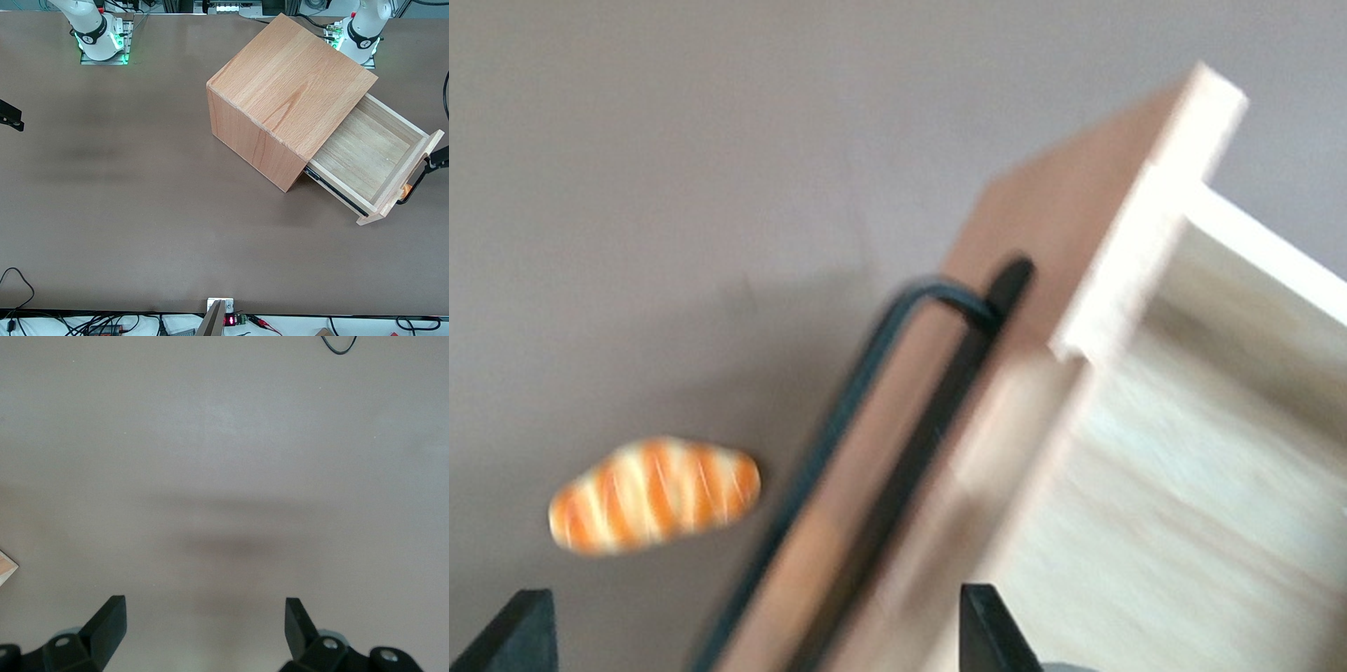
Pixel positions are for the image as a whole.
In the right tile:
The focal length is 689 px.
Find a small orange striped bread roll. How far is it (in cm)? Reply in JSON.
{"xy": [658, 494], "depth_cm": 42.7}
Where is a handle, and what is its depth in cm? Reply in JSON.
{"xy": [793, 507], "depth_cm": 21.2}
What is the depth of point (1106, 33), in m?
0.491
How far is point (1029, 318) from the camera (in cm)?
20.5
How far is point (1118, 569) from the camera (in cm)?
29.3
